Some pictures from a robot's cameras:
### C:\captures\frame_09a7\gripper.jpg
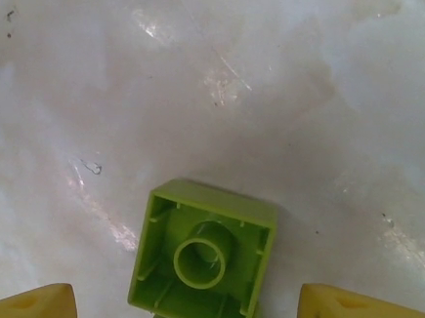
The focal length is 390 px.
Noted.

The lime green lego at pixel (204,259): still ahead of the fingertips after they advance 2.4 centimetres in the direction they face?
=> No
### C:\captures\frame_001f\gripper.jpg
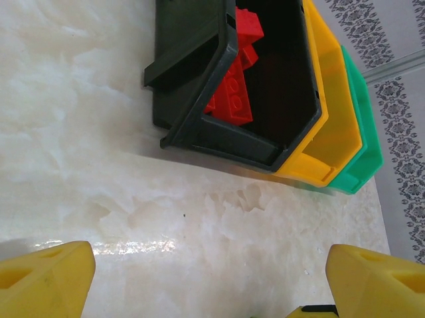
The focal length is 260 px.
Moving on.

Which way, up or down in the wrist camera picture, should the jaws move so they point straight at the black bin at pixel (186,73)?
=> Move the hand up.
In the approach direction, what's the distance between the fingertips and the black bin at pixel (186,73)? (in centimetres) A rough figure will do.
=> 10 centimetres forward.
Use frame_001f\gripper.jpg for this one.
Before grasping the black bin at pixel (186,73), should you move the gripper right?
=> No
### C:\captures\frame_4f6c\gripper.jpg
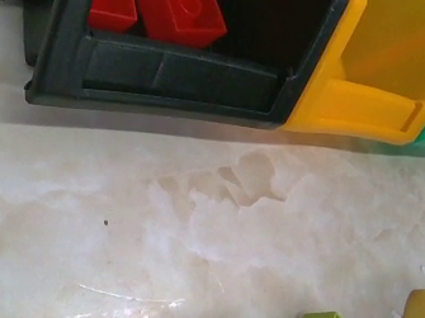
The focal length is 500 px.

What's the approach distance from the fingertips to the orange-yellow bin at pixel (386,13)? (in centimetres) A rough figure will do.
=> Looks like 25 centimetres.
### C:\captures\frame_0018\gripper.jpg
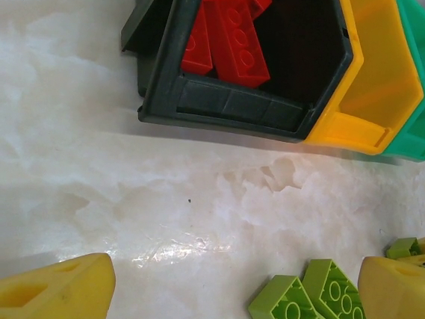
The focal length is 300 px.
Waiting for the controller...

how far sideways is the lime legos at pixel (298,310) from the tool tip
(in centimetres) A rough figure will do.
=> For the lime legos at pixel (298,310): 4 centimetres right.
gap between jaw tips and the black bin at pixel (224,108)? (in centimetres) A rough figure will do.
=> Around 10 centimetres to the black bin at pixel (224,108).
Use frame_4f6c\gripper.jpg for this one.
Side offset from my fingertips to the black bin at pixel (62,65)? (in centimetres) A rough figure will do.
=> Should be 4 centimetres left.
